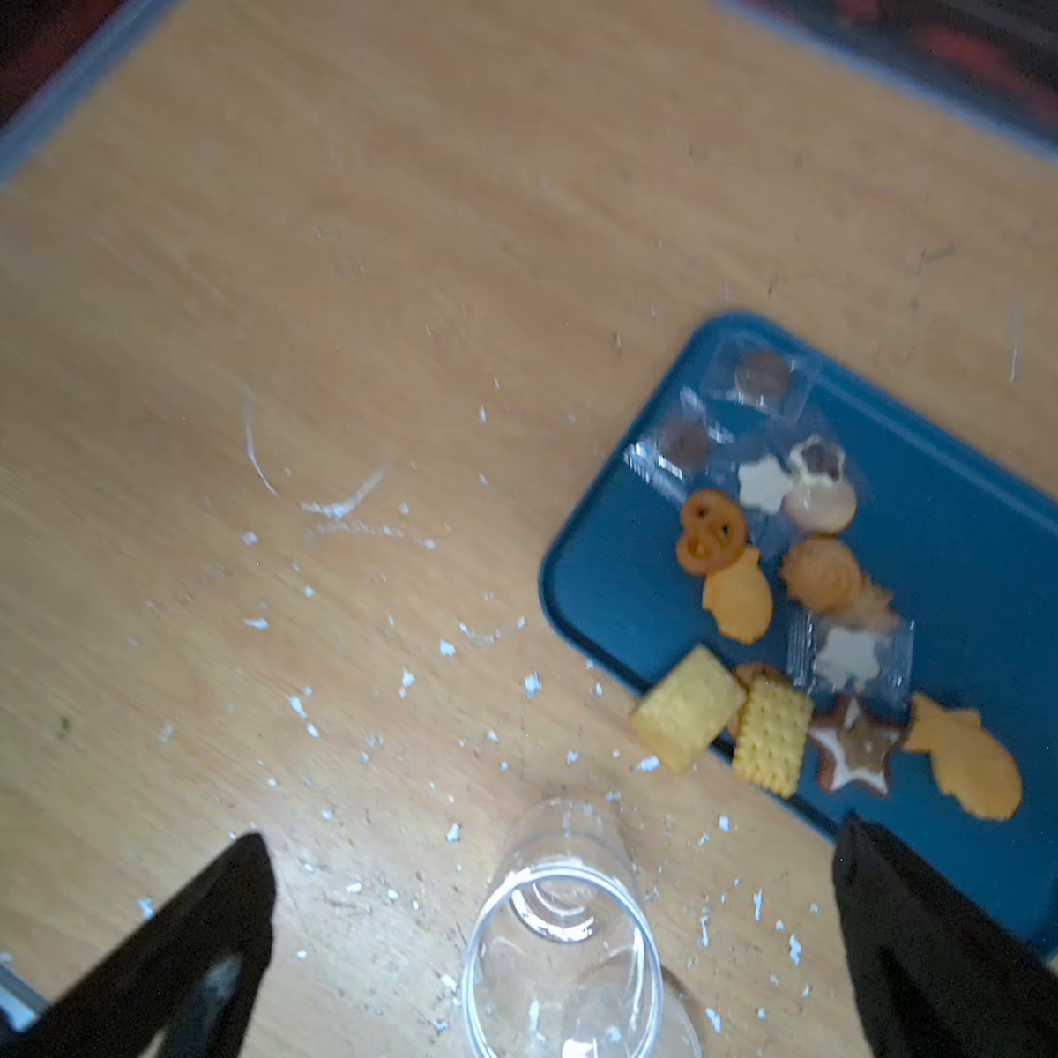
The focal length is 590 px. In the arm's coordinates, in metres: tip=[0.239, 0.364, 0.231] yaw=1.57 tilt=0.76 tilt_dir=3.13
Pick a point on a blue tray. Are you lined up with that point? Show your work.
Blue tray: at (1022, 568)
Where the gripper would land if lowered vertically: (546, 762)
Offset right in the picture ≈ 0.268 m
Offset up in the picture ≈ 0.098 m
Picture right, in the arm's axes = (cos(yaw), sin(yaw)) = (cos(1.57), sin(1.57)) = (0.001, 1.000)
Picture up, in the arm's axes = (-sin(yaw), cos(yaw)) = (-1.000, 0.001)
Move = offset right · picture right + offset up · picture up = 0.268 · (0.001, 1.000) + 0.098 · (-1.000, 0.001) = (-0.098, 0.268) m
Target = tip + move = (0.239, 0.364) + (-0.098, 0.268) = (0.141, 0.632) m
Length of the move = √((-0.098)² + 0.268²) = 0.285 m
Lined up (within 0.02 m)? 0.285 ≥ 0.02, so no
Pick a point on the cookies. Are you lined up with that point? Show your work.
Cookies: at (828, 587)
Where the gripper would land if lowered vertically: (546, 762)
Offset right in the picture ≈ 0.149 m
Offset up in the picture ≈ 0.084 m
Picture right, in the arm's axes = (cos(yaw), sin(yaw)) = (cos(1.57), sin(1.57)) = (0.001, 1.000)
Picture up, in the arm's axes = (-sin(yaw), cos(yaw)) = (-1.000, 0.001)
Move = offset right · picture right + offset up · picture up = 0.149 · (0.001, 1.000) + 0.084 · (-1.000, 0.001) = (-0.084, 0.149) m
Target = tip + move = (0.239, 0.364) + (-0.084, 0.149) = (0.155, 0.513) m
Length of the move = √((-0.084)² + 0.149²) = 0.171 m
Lined up (within 0.02 m)? 0.171 ≥ 0.02, so no
